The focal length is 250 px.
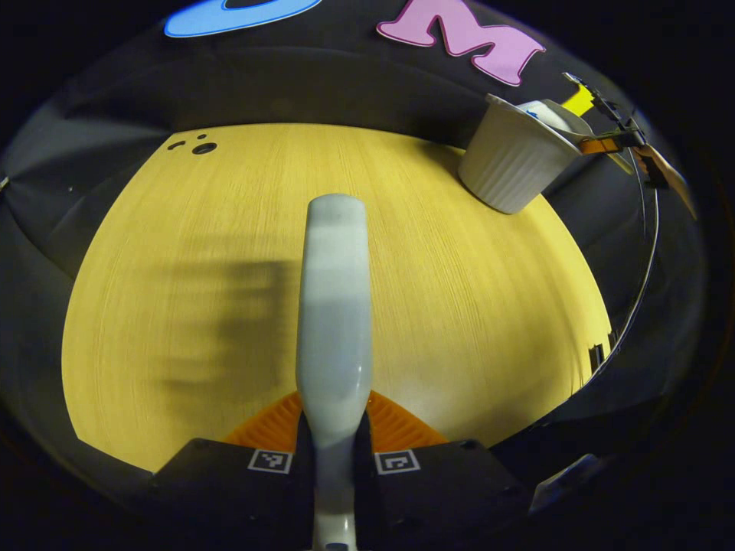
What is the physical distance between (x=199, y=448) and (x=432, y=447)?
0.286 feet

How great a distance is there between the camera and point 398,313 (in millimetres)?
273

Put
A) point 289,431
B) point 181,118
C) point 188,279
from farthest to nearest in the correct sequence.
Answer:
point 181,118 > point 188,279 > point 289,431

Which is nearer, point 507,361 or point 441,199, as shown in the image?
point 507,361

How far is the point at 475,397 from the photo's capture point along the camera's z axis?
24.0 centimetres

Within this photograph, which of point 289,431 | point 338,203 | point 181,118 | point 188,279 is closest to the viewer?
point 289,431

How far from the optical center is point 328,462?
0.260 ft

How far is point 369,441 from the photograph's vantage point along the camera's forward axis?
0.079 meters

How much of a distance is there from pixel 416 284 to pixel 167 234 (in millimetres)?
340

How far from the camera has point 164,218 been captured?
0.833 feet

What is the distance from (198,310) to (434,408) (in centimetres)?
28.3

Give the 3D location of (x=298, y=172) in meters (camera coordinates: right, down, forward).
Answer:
(-0.107, -0.193, 0.357)

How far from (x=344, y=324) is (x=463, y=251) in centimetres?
30.0

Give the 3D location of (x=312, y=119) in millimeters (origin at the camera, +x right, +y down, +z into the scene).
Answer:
(-109, -415, 450)

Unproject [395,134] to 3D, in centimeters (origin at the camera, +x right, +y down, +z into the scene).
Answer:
(8.5, -40.1, 52.1)

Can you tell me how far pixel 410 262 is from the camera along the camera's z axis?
0.315m

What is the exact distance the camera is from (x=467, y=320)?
291 mm

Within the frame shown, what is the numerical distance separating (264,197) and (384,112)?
390 millimetres

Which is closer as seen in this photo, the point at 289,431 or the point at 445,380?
the point at 289,431

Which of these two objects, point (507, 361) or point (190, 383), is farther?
point (507, 361)

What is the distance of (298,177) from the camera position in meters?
0.351

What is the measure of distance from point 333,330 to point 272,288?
0.561 ft

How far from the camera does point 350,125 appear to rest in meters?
0.486
